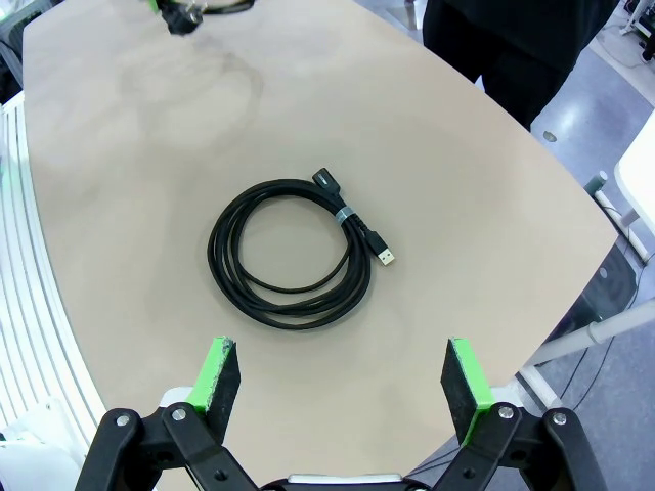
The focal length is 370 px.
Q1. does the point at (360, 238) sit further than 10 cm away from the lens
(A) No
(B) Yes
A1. (B) Yes

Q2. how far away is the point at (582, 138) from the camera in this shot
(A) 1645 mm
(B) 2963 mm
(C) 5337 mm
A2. (A) 1645 mm

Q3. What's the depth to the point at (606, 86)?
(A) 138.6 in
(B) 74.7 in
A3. (B) 74.7 in

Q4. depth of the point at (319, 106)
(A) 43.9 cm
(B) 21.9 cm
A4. (A) 43.9 cm

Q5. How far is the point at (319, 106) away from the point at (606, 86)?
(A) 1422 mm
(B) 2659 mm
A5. (B) 2659 mm

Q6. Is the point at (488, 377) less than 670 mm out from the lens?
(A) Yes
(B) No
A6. (A) Yes

